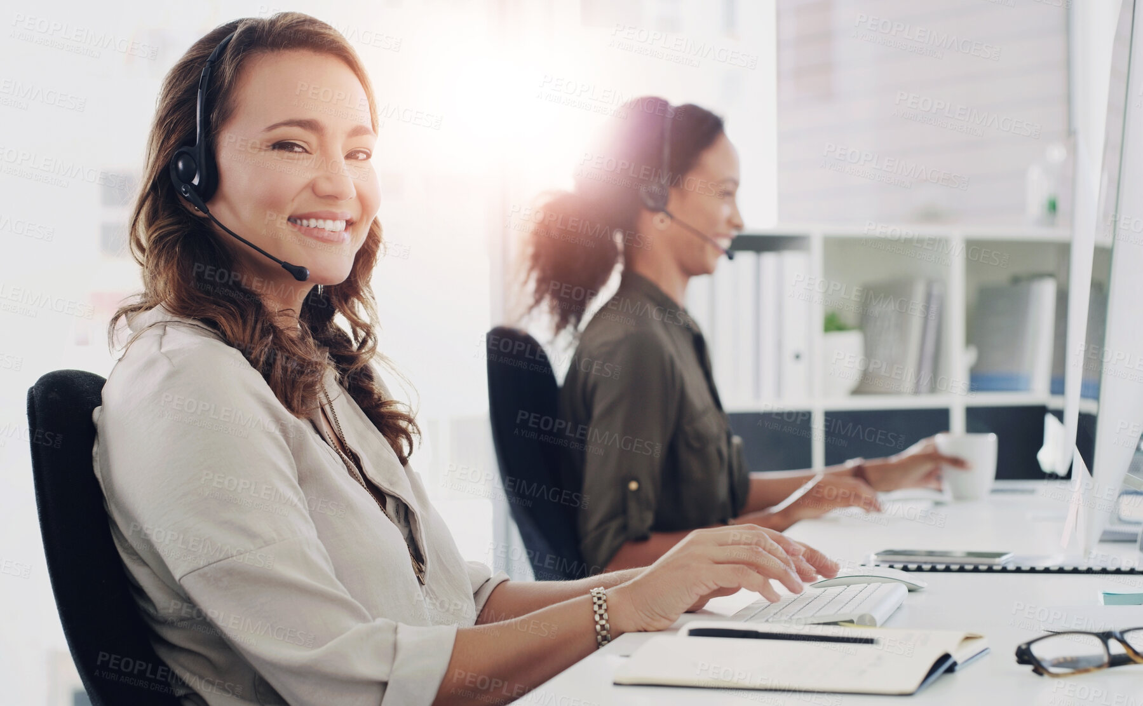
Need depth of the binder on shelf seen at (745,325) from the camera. About 86.3 inches.
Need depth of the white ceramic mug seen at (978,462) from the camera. About 72.1 inches.
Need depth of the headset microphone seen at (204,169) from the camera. About 43.6 inches.
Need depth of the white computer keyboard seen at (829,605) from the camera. About 41.8 inches.
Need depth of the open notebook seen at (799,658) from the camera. About 35.2 inches.
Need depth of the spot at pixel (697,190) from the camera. About 72.4 inches.
